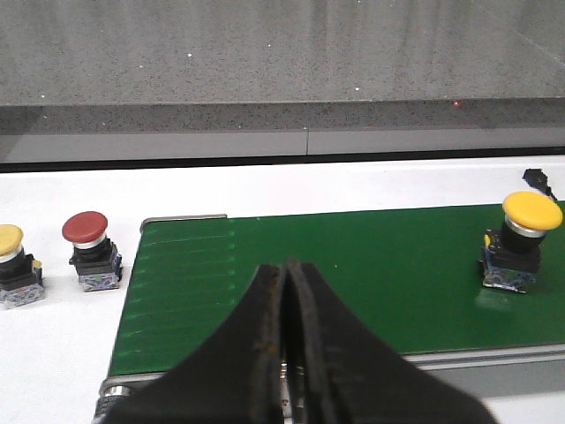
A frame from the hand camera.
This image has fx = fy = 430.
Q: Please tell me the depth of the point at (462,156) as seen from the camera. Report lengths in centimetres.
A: 62.0 centimetres
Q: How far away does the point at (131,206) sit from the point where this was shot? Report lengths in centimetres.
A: 52.5 centimetres
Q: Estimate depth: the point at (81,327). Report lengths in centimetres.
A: 39.4 centimetres
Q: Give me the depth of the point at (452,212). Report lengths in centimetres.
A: 41.3 centimetres
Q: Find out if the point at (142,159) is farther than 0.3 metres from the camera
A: Yes
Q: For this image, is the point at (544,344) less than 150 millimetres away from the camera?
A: No
